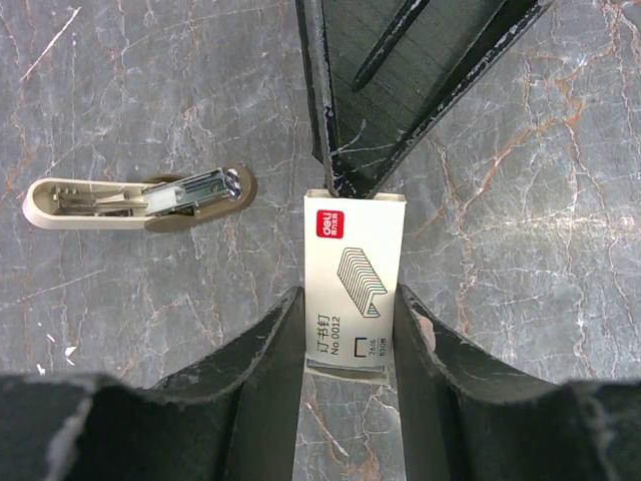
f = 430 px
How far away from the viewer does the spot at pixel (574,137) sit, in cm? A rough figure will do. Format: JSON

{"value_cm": 21}

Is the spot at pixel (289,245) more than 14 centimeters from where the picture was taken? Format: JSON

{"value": true}

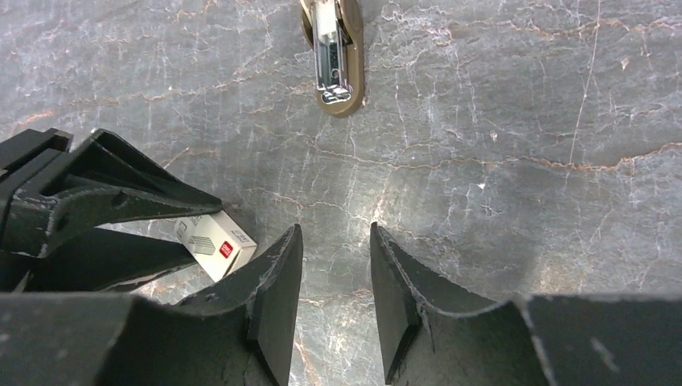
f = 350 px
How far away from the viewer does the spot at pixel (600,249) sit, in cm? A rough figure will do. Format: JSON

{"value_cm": 14}

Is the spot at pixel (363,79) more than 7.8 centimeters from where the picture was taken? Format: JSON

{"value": true}

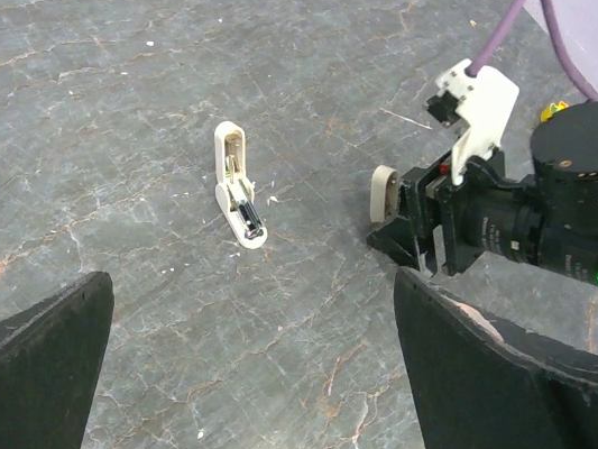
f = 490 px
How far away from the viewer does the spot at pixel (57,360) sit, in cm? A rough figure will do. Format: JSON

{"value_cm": 10}

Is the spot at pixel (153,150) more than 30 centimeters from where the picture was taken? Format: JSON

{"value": true}

